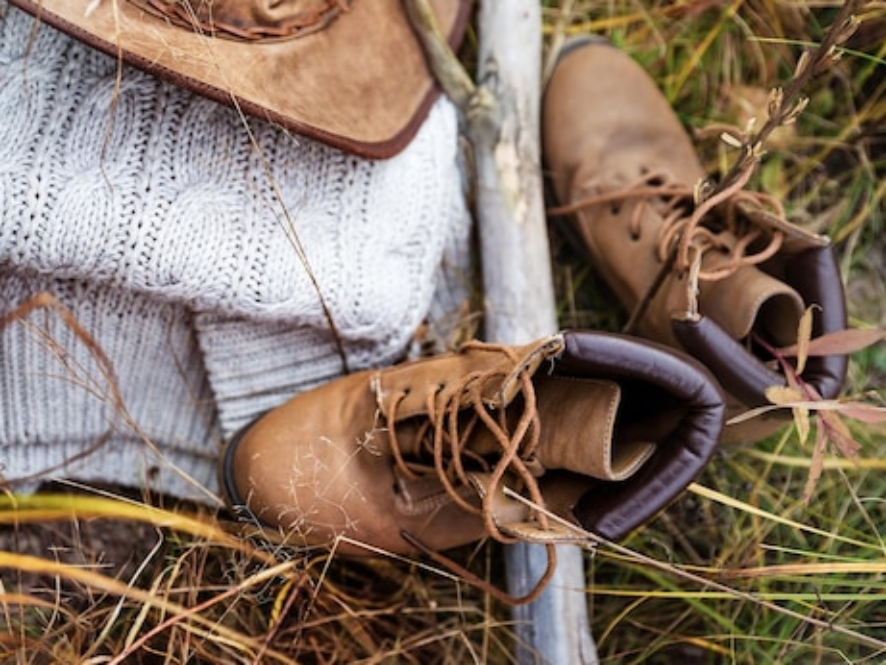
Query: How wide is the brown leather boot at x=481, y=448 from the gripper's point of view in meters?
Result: 0.105
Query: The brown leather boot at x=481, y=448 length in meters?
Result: 0.274
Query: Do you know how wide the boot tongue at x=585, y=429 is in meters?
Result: 0.067
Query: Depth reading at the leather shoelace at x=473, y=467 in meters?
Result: 0.876
